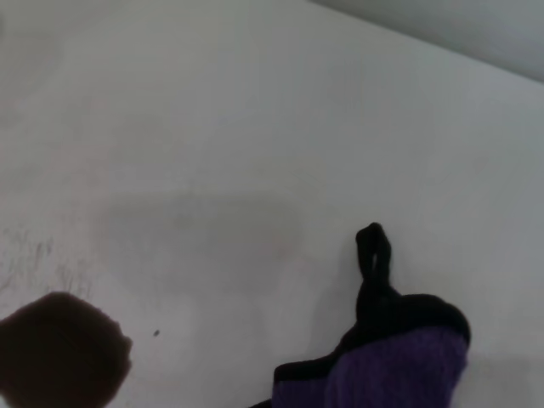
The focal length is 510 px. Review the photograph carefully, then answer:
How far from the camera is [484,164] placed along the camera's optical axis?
0.31 meters

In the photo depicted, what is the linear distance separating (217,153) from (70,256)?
0.321 feet

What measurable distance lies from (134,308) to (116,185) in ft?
0.24

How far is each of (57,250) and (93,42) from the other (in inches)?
6.05

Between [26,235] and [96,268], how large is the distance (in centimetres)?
4.4

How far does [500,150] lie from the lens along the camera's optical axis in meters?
0.32

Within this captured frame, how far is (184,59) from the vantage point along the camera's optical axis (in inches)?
13.44

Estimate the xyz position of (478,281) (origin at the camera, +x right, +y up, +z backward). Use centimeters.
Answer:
(10.7, -4.1, -27.7)

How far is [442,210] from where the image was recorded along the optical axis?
11.64 inches

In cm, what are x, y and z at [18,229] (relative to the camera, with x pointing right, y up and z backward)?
(-13.8, -1.3, -27.6)

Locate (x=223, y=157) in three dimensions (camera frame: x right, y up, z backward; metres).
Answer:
(-0.032, 0.028, -0.302)

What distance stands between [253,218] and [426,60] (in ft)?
0.55

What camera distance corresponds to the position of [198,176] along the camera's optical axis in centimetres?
29.5

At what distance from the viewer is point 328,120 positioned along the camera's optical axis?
0.32 meters

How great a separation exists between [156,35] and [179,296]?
18.9 centimetres

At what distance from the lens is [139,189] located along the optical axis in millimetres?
289

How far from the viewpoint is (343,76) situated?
34.0 cm

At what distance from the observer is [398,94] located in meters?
0.33
